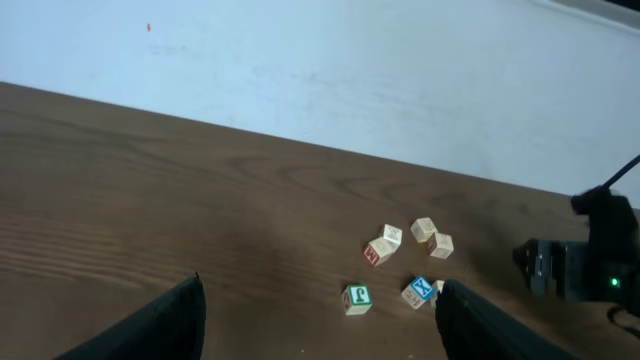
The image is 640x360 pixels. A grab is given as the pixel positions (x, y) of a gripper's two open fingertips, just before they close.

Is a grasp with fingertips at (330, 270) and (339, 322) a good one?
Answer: No

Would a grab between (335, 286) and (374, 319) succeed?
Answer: Yes

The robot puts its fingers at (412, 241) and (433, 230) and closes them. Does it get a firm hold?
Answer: Yes

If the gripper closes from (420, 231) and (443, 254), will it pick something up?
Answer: No

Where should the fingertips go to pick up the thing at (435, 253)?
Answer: [[409, 224], [448, 261]]

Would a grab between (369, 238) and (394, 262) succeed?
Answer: Yes

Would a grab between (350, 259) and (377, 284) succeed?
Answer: No

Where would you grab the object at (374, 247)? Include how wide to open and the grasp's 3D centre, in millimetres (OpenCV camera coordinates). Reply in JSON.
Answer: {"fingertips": [[369, 239], [395, 260]], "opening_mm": 54, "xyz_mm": [100, 113, 534]}

